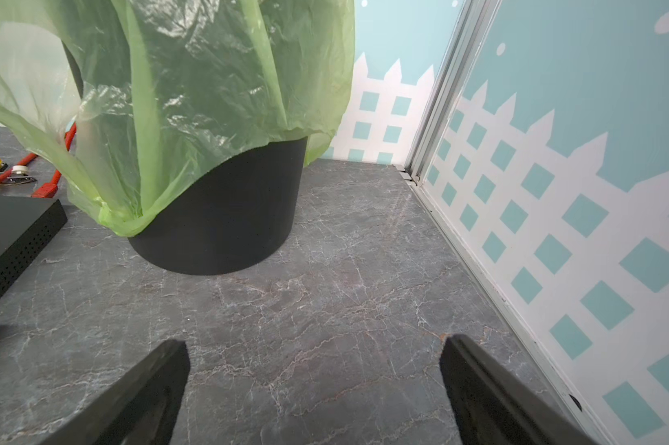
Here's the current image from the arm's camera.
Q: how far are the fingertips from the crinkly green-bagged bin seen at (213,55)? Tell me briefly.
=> The crinkly green-bagged bin seen at (213,55) is located 0.132 m from the end effector's fingertips.
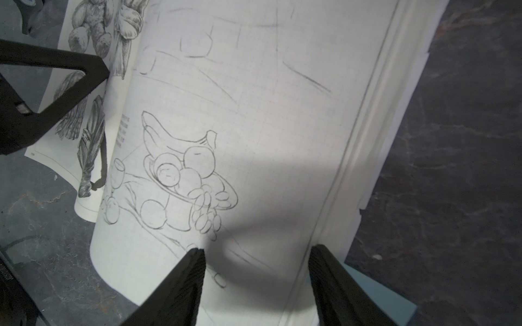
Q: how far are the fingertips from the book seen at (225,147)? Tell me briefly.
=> The book seen at (225,147) is located 0.059 m from the end effector's fingertips.
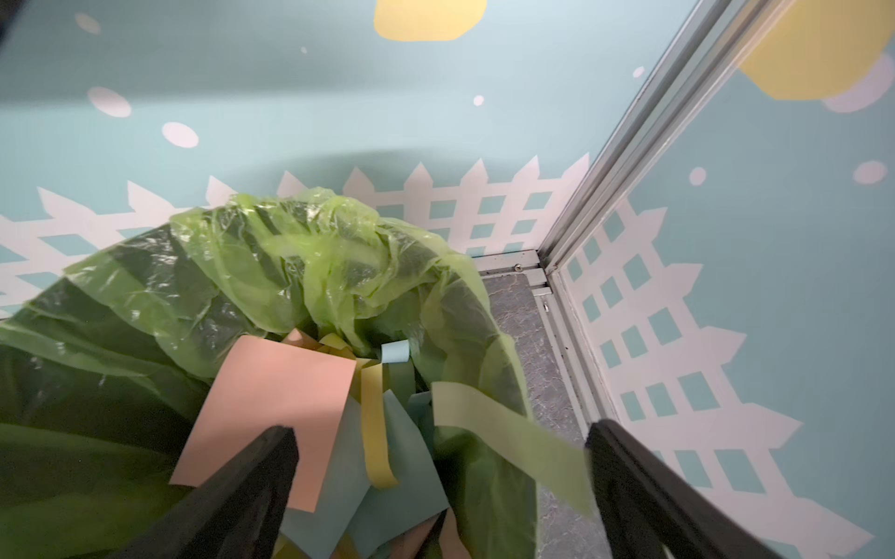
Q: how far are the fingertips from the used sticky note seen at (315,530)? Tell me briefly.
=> The used sticky note seen at (315,530) is located 0.138 m from the end effector's fingertips.
